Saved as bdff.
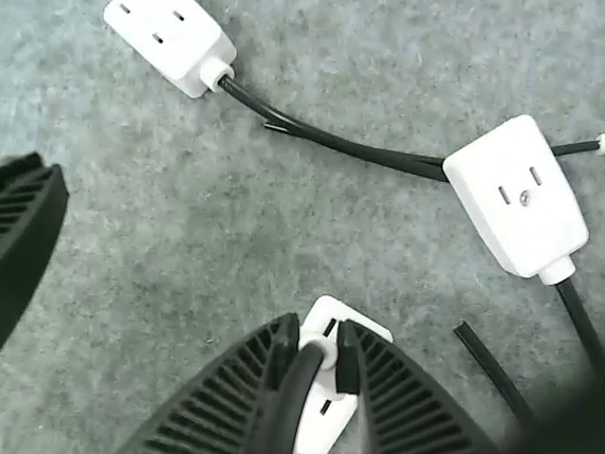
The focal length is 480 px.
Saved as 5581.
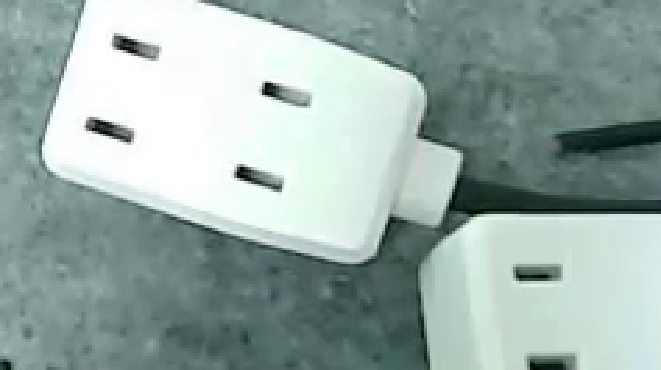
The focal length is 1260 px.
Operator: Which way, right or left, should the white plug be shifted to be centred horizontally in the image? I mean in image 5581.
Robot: right
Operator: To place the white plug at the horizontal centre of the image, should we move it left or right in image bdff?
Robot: left
